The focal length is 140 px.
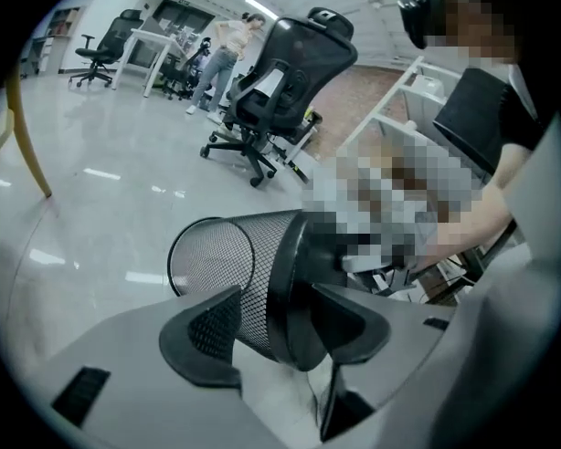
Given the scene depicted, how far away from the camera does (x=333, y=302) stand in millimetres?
68

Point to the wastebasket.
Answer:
(252, 265)

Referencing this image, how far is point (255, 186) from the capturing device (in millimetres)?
881

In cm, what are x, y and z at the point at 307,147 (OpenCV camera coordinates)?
(47.5, -134.8, 219.5)

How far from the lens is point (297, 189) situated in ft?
4.972

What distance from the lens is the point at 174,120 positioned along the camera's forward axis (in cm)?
87.6

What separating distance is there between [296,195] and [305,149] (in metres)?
1.409

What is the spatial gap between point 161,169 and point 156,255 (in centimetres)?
42.3

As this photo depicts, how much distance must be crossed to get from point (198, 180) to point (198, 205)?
18.0 centimetres

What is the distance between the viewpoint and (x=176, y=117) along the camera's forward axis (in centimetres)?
94.5

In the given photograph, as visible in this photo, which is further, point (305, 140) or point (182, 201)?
point (305, 140)

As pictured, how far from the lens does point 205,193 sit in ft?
1.806

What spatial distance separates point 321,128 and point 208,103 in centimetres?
207.5

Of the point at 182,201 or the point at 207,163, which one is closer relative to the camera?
the point at 182,201

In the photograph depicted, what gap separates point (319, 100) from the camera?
2.117m

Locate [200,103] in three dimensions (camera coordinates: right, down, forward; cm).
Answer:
(-144.3, -221.0, 178.5)

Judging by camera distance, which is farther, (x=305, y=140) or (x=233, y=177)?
(x=305, y=140)

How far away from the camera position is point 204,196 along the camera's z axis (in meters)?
0.532
